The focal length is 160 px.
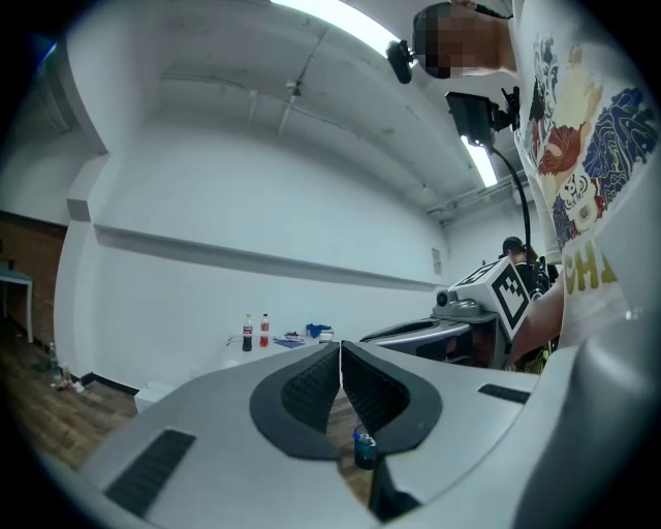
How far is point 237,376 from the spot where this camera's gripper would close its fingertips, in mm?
75

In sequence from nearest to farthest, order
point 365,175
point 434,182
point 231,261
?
1. point 231,261
2. point 365,175
3. point 434,182

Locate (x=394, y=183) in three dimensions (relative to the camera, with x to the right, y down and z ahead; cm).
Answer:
(102.9, -141.3, 244.0)

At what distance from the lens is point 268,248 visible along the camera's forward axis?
134.9 centimetres

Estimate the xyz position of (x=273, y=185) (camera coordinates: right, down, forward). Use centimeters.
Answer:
(-64.3, -83.1, 147.2)

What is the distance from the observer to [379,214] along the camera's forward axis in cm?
220.1

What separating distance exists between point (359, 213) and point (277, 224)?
109.8 centimetres

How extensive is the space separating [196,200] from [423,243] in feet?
11.072

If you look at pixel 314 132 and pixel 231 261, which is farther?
pixel 314 132

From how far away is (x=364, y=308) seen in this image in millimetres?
1946

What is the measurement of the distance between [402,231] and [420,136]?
4.858 feet

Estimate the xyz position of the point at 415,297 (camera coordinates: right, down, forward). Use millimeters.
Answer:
(1420, 569, 2536)

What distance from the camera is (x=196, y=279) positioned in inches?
43.66

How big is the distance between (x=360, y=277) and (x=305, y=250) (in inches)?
33.53

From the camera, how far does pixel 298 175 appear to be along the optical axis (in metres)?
1.643

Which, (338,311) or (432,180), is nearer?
(338,311)

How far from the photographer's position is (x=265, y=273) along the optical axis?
1440mm

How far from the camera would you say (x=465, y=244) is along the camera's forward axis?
2916mm

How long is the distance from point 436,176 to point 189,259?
3.673m

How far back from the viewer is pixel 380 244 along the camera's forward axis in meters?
2.090

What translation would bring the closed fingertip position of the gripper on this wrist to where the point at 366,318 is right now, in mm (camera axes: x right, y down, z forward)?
(398, 645, 1825)

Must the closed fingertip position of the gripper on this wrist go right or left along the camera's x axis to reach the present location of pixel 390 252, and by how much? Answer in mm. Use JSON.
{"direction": "right", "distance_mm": 801}

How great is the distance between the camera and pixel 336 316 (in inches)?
68.05

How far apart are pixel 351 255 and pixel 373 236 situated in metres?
0.493

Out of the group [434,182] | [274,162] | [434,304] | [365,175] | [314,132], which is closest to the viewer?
[274,162]

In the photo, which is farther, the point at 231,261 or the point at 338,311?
the point at 338,311

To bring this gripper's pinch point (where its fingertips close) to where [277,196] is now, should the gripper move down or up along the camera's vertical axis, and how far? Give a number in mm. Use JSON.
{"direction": "up", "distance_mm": 751}
